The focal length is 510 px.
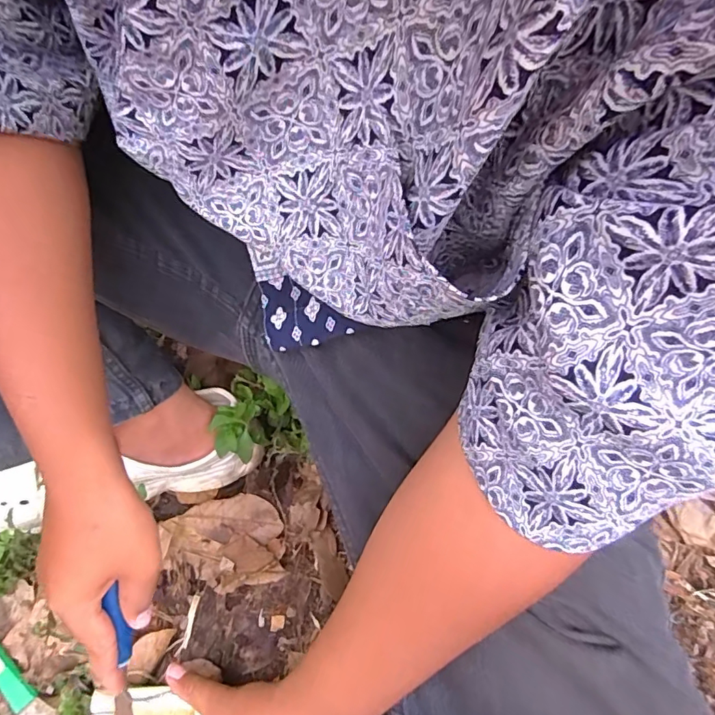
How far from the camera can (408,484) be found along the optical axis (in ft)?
0.933

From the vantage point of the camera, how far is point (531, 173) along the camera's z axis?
175 mm

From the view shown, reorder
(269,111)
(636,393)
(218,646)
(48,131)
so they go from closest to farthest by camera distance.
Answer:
(636,393) → (269,111) → (48,131) → (218,646)

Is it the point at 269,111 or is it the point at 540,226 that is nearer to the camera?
the point at 540,226

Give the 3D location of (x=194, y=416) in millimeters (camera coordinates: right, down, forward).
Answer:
(-160, 59, 483)

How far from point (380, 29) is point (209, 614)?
45.4cm

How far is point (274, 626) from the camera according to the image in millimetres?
453

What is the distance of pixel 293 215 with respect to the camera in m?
0.243

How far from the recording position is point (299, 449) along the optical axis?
1.706ft

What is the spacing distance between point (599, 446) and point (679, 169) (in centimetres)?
9.1

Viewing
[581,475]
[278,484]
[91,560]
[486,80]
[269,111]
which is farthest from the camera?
[278,484]

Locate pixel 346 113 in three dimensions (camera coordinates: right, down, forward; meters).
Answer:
(-0.006, -0.090, 0.208)

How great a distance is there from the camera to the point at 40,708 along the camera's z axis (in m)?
0.371

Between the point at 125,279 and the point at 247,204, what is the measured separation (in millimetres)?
151

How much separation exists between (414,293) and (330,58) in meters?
0.089

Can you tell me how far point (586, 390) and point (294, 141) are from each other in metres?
0.152

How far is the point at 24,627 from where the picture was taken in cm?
41.2

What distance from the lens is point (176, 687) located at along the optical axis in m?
0.359

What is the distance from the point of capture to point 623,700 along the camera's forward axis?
0.838 feet

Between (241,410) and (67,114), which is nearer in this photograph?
(67,114)

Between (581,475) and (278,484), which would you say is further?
(278,484)

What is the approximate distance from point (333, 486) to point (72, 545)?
0.546 feet

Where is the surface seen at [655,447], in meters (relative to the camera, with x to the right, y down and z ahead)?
(0.095, 0.031, 0.176)
